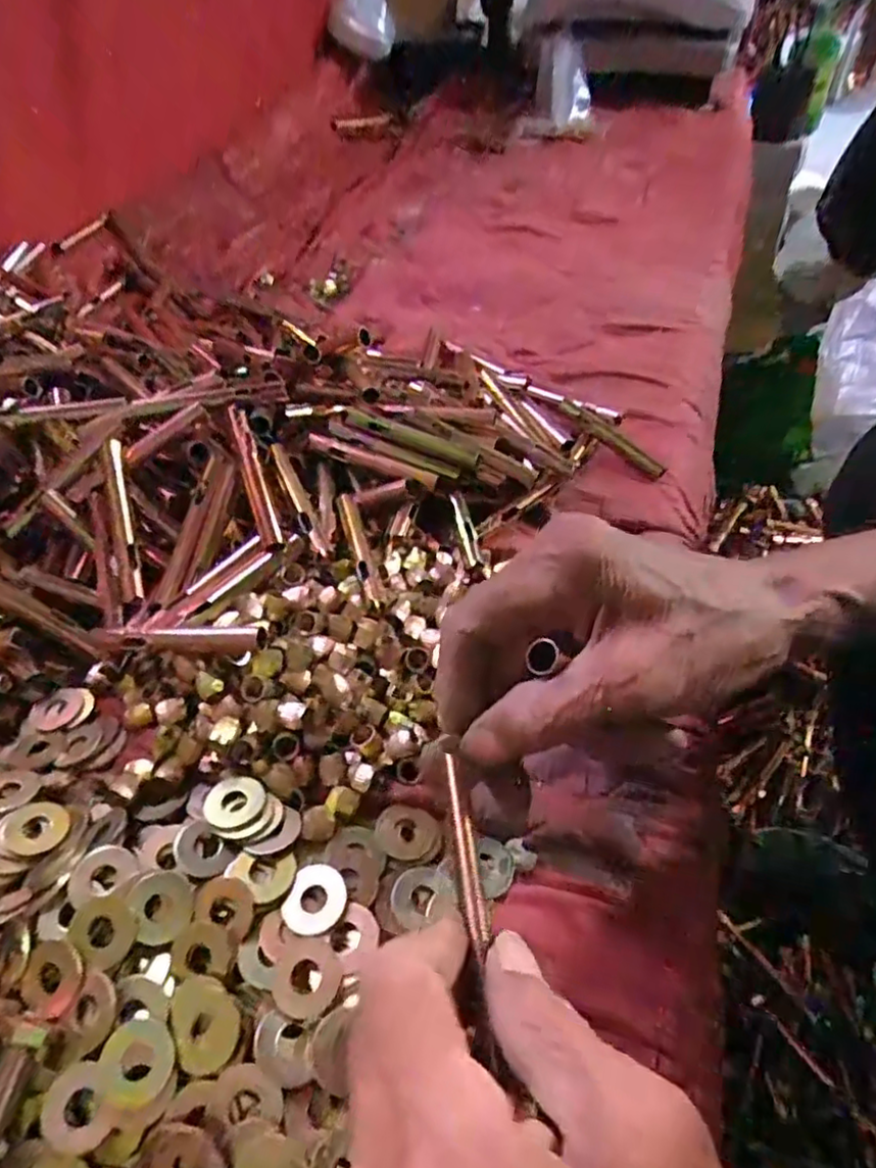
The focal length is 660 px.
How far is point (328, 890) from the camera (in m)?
0.248
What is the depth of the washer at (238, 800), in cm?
27.3
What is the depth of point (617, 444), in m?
0.439
